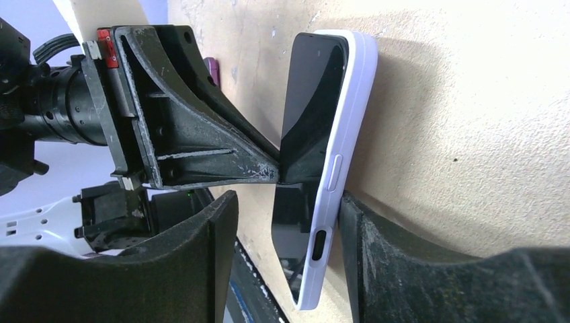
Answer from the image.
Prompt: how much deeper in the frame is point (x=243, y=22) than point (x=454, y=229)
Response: about 144 millimeters

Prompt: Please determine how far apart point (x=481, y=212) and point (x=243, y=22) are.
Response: about 243 millimeters

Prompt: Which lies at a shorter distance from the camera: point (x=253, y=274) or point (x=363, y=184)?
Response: point (x=363, y=184)

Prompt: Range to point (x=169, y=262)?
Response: about 65 millimeters

